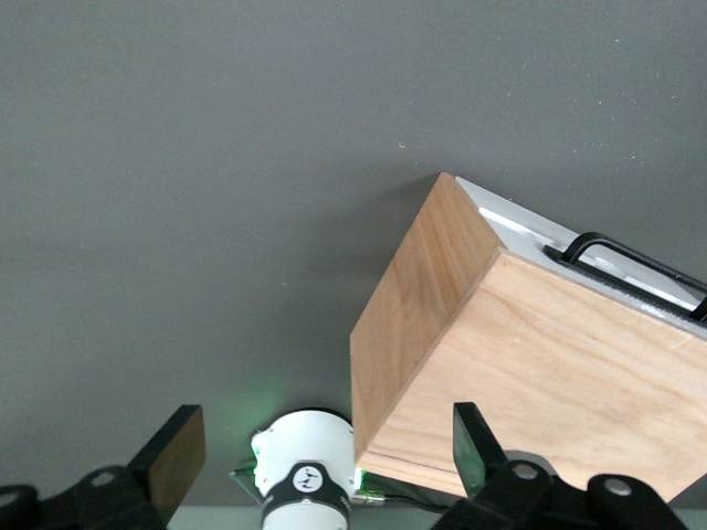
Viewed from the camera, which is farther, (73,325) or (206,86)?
(73,325)

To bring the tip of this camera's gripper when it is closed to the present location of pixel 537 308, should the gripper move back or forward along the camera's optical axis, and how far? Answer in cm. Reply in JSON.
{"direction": "forward", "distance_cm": 16.4}

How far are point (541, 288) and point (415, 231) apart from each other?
0.200 m

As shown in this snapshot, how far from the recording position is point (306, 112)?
1.486ft

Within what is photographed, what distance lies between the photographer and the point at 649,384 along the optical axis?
37.4cm

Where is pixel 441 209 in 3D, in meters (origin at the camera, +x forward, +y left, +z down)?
(0.450, -0.089, -0.064)

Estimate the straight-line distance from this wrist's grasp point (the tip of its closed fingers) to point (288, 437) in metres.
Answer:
0.514

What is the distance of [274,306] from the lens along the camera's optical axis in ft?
1.871

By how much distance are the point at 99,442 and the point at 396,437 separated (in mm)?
552

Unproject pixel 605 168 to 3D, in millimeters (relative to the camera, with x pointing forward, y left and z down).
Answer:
(495, -290, -118)

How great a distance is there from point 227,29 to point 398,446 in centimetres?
43.2

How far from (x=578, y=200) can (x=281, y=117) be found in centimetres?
36.1

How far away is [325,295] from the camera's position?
564 mm

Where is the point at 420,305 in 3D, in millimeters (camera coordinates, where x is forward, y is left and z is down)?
(404, -60, 34)

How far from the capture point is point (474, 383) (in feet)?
1.196

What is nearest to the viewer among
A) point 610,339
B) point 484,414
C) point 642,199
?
point 610,339

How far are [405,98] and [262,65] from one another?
151 mm

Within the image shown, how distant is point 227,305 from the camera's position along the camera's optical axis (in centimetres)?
56.7

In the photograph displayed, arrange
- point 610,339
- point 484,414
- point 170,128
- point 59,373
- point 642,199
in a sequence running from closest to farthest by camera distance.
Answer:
point 610,339 → point 484,414 → point 170,128 → point 642,199 → point 59,373

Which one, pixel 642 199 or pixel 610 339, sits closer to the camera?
pixel 610 339

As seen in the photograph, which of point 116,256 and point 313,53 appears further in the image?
point 116,256

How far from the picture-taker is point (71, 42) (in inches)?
16.27

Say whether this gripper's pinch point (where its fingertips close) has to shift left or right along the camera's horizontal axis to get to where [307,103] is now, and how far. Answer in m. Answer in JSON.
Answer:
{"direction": "left", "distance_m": 0.041}

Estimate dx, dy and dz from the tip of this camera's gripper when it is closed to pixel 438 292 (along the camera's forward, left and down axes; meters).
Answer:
(0.214, -0.082, -0.043)

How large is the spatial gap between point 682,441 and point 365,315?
1.164ft

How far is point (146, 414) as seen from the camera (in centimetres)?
65.9

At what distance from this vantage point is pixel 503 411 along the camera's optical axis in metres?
0.382
